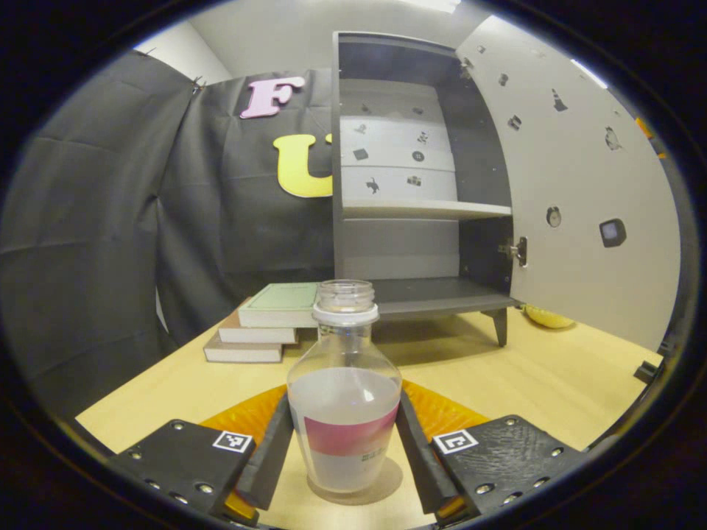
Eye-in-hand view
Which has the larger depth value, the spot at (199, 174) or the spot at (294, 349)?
the spot at (199, 174)
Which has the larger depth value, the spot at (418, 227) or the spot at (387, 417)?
the spot at (418, 227)
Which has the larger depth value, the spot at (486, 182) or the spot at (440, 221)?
the spot at (440, 221)
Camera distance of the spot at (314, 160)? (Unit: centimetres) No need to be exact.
80 cm
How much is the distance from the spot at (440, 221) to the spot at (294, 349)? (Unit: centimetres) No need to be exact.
55 cm
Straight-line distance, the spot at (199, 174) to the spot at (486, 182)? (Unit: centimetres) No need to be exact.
98 cm
